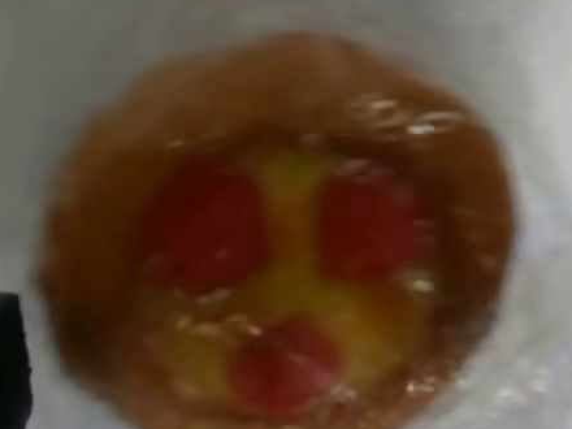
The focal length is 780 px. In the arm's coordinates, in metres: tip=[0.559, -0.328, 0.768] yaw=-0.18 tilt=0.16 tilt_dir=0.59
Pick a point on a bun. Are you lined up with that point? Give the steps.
Bun: at (285, 247)
Spot straight below the gripper: (335, 356)
Error right in the image ≈ -0.007 m
Error up in the image ≈ 0.017 m
Image right, in the arm's axes = (cos(yaw), sin(yaw)) = (cos(-0.18), sin(-0.18)) = (0.984, -0.179)
Image up, in the arm's axes = (-sin(yaw), cos(yaw)) = (0.179, 0.984)
Move = error right · image right + error up · image up = -0.007 · (0.984, -0.179) + 0.017 · (0.179, 0.984) = (-0.004, 0.018) m
Target = tip + move = (0.559, -0.328) + (-0.004, 0.018) = (0.555, -0.310) m
Length of the move = √((-0.004)² + 0.018²) = 0.018 m
Lined up (within 0.02 m)? 0.018 < 0.02, so yes
